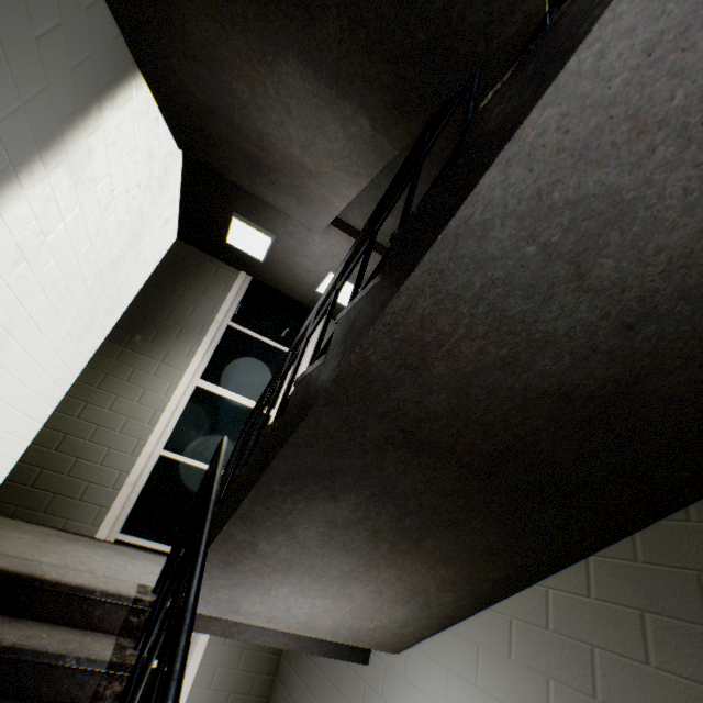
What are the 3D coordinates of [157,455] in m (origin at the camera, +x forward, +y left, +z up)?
(3.83, 2.11, -1.13)

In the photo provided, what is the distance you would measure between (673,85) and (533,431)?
89cm

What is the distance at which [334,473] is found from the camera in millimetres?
1250

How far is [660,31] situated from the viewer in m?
0.59

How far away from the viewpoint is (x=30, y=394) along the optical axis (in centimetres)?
282

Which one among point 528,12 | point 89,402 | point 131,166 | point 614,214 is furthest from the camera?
point 89,402

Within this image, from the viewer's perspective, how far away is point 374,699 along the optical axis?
231 centimetres

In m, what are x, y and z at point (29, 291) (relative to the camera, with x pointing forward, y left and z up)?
(2.18, 2.00, 0.37)

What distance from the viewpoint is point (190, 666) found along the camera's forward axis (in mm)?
3244

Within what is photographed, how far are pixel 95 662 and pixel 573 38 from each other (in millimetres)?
2593

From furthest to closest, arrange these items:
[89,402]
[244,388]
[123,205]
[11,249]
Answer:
[244,388], [89,402], [123,205], [11,249]

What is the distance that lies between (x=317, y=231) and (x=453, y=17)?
2787mm

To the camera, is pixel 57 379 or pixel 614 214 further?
pixel 57 379

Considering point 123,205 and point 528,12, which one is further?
point 123,205

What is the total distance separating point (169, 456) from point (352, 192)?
11.0 feet

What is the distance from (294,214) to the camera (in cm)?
351

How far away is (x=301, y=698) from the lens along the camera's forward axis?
2998 millimetres

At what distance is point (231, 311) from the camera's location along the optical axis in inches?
187

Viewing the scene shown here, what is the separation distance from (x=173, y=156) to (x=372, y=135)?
2.49 m

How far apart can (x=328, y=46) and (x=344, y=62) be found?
0.07 metres

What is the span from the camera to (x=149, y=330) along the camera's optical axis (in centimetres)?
407

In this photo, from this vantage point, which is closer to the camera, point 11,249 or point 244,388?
point 11,249

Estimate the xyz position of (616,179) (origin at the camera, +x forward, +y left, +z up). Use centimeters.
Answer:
(72, -54, 35)
